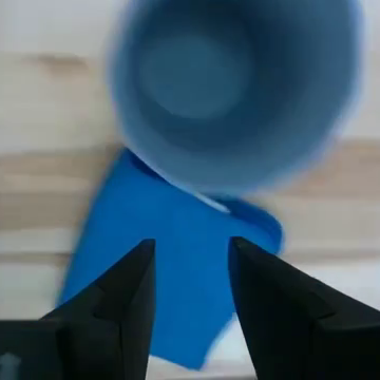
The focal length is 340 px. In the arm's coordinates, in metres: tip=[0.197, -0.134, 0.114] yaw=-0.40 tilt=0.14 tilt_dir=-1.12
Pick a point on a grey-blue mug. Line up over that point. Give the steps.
Grey-blue mug: pixel (234, 90)
Going straight down, the gripper lands at: (155, 141)
Error right in the image: about 0.048 m
Error up in the image: about 0.032 m
Image right, in the arm's axes = (cos(yaw), sin(yaw)) = (cos(-0.40), sin(-0.40)) = (0.921, -0.389)
Image up, in the arm's axes = (-sin(yaw), cos(yaw)) = (0.389, 0.921)
Move = error right * image right + error up * image up = 0.048 * (0.921, -0.389) + 0.032 * (0.389, 0.921) = (0.057, 0.011) m
Goal = tip + move = (0.197, -0.134) + (0.057, 0.011) = (0.254, -0.123) m
Distance to move = sqrt(0.057^2 + 0.011^2) = 0.058 m
Lined up already (within 0.02 m)? 0.058 >= 0.02, so no
